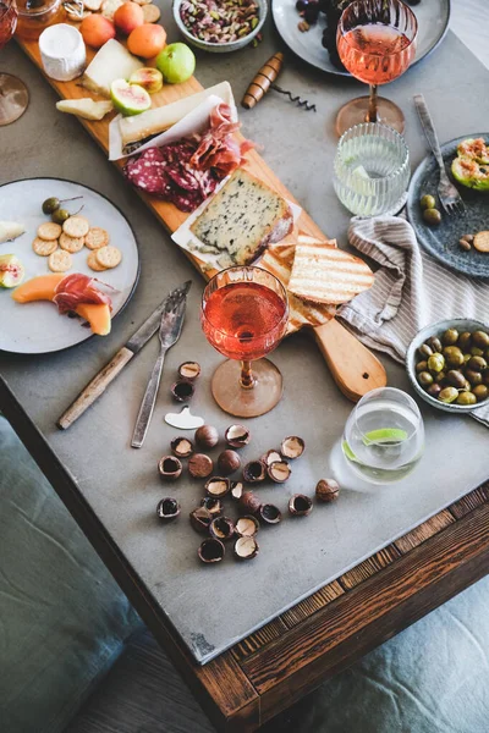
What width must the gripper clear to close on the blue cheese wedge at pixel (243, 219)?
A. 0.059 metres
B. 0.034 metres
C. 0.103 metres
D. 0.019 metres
C
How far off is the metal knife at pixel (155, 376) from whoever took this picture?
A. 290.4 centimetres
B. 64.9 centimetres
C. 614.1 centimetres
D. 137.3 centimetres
D
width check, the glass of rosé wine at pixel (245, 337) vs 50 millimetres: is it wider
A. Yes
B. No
A
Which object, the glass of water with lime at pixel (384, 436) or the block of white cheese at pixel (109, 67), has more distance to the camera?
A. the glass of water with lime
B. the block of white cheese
B
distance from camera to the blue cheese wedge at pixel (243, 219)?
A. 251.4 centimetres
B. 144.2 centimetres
B
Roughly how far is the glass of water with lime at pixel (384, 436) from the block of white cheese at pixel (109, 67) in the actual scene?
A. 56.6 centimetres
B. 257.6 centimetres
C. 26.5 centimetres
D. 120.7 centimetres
A
